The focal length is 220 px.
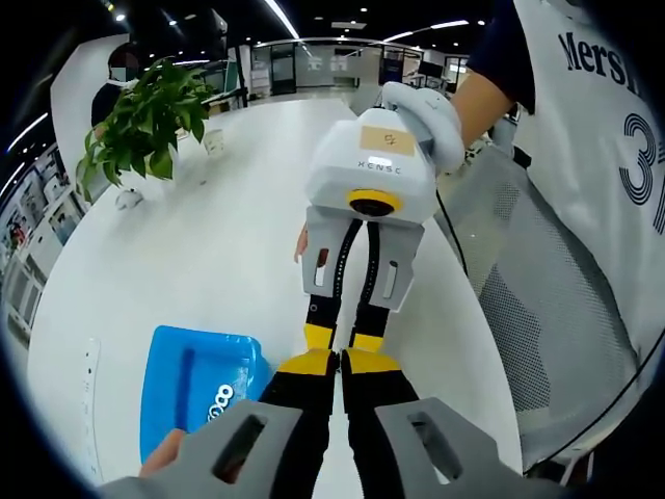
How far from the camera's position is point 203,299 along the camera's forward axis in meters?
0.242

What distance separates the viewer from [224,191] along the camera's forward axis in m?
0.414

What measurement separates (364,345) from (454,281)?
18.8 cm

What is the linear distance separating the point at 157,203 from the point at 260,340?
46.7 centimetres

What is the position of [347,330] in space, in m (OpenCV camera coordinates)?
(0.013, 0.086, 0.225)

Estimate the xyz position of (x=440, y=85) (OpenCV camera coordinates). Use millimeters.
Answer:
(2424, -3822, 3578)

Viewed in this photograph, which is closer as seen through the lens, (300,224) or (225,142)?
(300,224)

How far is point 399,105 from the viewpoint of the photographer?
96 millimetres

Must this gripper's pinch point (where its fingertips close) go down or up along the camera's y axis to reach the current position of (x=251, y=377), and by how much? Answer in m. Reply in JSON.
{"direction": "down", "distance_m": 0.043}

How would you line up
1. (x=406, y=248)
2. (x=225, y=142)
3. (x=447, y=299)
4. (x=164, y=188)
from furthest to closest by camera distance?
(x=225, y=142), (x=164, y=188), (x=447, y=299), (x=406, y=248)

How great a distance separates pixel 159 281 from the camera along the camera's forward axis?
255 mm

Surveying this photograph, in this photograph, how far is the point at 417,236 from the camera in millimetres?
148

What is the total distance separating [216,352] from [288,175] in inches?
15.09

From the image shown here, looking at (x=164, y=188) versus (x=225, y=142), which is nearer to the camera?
(x=164, y=188)

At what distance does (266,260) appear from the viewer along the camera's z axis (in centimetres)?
28.9

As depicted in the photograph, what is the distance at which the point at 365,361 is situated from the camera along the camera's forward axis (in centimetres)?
9.3

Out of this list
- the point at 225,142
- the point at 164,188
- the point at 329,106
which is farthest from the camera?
the point at 329,106

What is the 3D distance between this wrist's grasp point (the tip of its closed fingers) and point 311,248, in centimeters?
7.5

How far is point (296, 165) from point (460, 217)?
37.3 centimetres

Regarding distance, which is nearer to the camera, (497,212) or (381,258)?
(381,258)

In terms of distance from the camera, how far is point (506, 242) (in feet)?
0.810

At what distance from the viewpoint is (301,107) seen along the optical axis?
1.043 meters

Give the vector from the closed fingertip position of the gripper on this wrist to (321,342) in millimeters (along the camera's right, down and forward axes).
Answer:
(-14, 8, 33)

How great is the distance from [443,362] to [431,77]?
17.914 feet

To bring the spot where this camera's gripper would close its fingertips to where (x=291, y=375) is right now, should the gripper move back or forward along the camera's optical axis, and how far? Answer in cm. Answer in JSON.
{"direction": "back", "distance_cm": 3.7}

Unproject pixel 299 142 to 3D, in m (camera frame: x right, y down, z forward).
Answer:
(-0.108, -0.323, 0.597)

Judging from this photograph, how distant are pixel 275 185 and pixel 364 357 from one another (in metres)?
0.398
